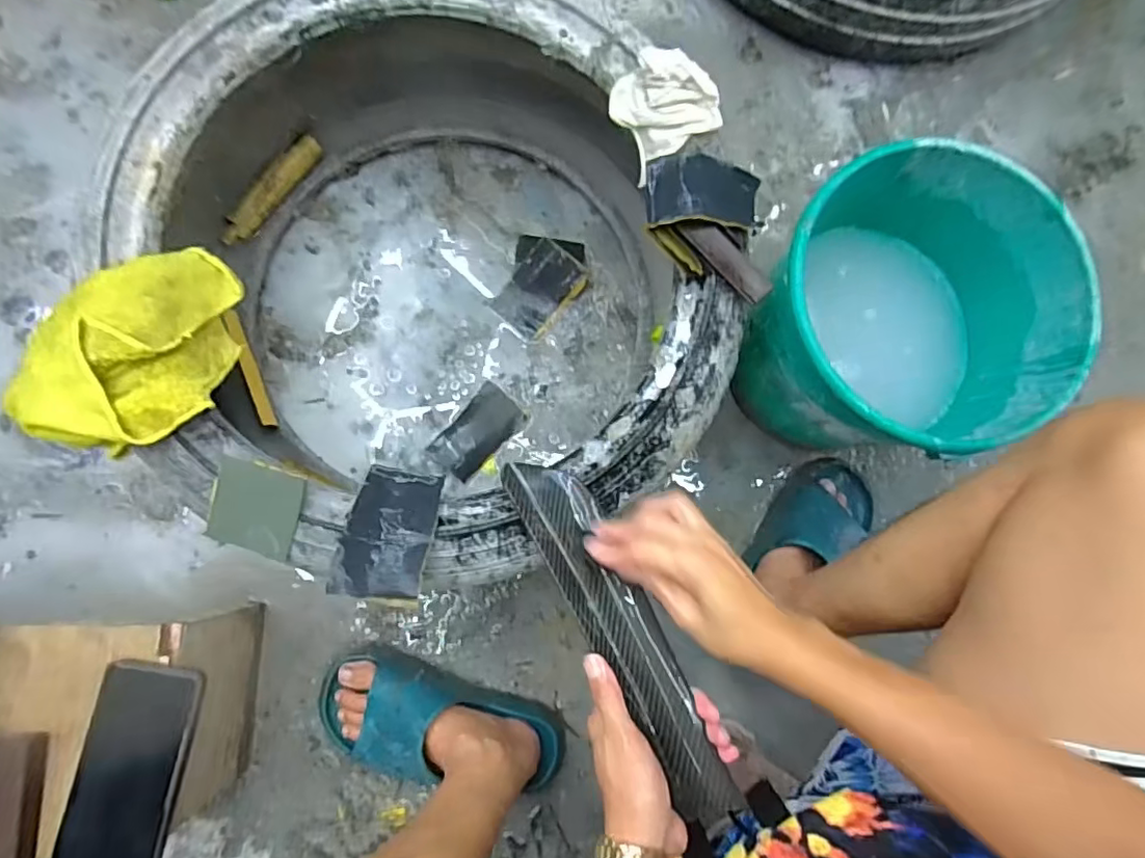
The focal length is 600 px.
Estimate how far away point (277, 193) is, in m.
0.71
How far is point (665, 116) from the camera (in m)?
0.54
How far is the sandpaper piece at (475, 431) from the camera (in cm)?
73.6
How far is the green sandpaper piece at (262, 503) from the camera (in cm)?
48.6
